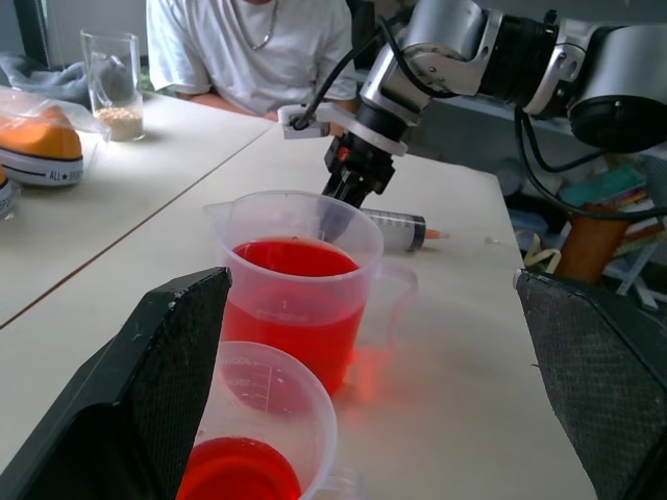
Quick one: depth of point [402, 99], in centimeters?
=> 33.3 centimeters.
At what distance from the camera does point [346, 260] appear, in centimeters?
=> 24.8 centimeters.
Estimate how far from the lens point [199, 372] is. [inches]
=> 3.1 inches.
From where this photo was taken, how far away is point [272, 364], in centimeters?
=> 17.9 centimeters.
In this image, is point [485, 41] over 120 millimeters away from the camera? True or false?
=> True.
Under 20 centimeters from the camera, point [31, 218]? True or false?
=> False.
